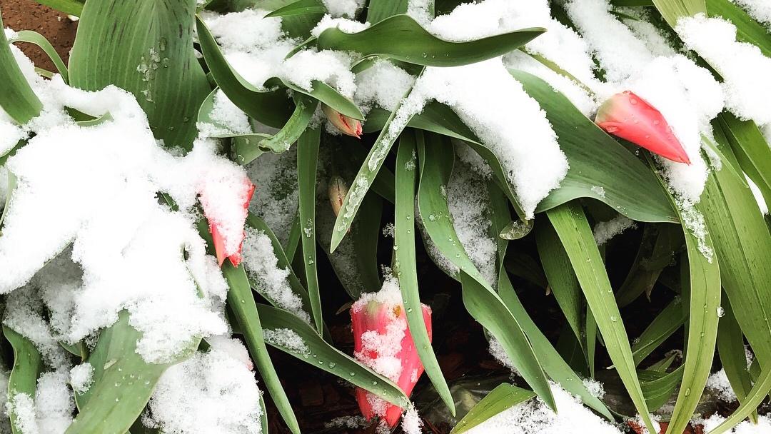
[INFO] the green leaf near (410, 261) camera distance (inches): 15.0
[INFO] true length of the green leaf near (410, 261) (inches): 5.3
